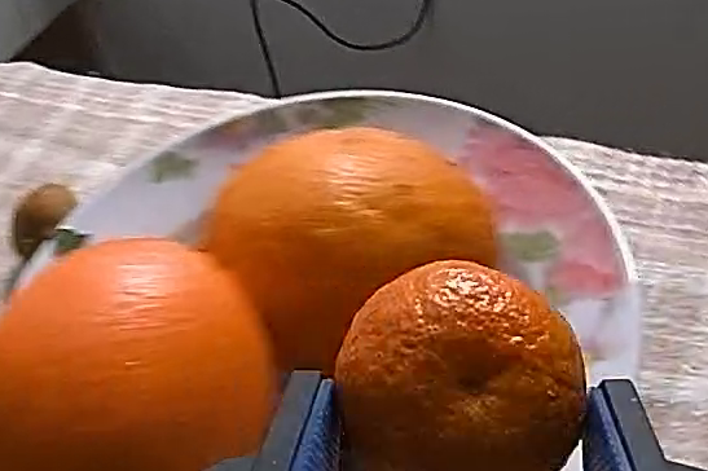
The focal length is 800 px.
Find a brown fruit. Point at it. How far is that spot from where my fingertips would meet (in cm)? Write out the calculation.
Where the fingertips would meet: at (458, 414), depth: about 12.9 cm
Brown fruit: at (457, 374), depth: about 10.9 cm
Ahead = object depth - fingertip depth = 10.9 - 12.9 = -2.0 cm
Right of the fingertips: about 0.0 cm
Down from the fingertips: about -1.1 cm
Distance = sqrt(ahead^2 + right^2 + down^2) = sqrt((-2.0)^2 + 0.0^2 + (-1.1)^2) = 2.3 cm
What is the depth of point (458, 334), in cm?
11.2
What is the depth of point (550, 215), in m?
0.218
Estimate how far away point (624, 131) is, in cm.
62.8
